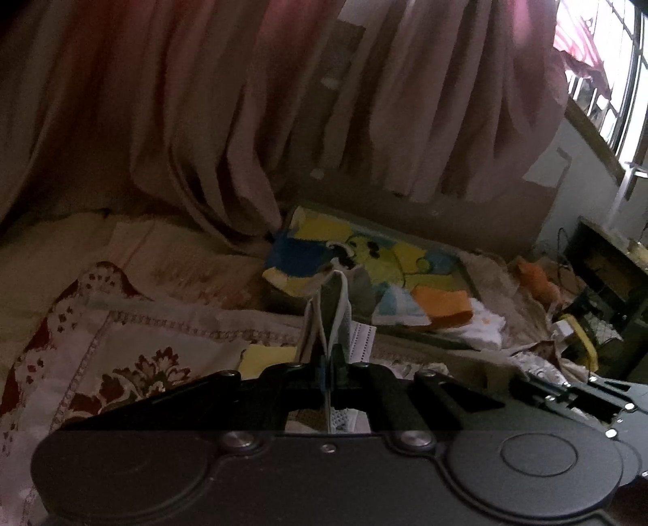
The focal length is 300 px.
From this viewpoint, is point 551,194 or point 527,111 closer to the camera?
point 527,111

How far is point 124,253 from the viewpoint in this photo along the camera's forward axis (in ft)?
1.067

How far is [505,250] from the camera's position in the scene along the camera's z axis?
2.484 feet

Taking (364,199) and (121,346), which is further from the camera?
(364,199)

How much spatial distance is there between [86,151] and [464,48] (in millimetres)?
682

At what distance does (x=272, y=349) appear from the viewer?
274mm

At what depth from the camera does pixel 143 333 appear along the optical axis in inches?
10.16

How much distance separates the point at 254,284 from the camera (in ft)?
1.227

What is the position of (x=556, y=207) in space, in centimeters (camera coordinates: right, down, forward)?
(71.8, -21.6, 73.3)

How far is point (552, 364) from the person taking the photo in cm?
47.1

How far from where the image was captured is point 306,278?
394mm

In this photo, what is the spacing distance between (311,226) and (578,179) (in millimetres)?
890

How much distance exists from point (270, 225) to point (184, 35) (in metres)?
0.316

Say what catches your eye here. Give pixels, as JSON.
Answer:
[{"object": "pale grey pleated face mask", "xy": [363, 342]}]

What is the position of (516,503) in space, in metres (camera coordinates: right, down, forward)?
(0.034, 0.040, 0.034)

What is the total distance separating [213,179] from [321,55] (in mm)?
329

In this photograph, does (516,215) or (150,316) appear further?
(516,215)

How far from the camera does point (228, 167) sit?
15.33 inches
